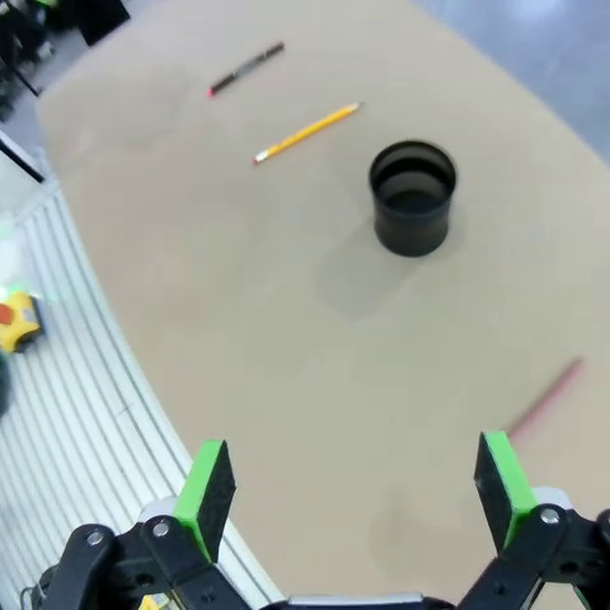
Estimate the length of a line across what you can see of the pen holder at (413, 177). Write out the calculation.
Physical size: about 11.9 cm
Edges: (412, 141), (412, 256)
Size in pixels = 256 - 141 = 115 px
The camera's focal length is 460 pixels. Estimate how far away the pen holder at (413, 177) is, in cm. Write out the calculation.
Distance from the camera = focal length * physical size / size in pixels = 460 * 11.9 / 115 = 47.6 cm
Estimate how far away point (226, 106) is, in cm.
58.2
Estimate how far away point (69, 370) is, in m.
0.66
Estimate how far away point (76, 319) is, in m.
0.68
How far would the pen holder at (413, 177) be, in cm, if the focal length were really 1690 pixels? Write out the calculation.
Distance from the camera = focal length * physical size / size in pixels = 1690 * 11.9 / 115 = 174.9 cm
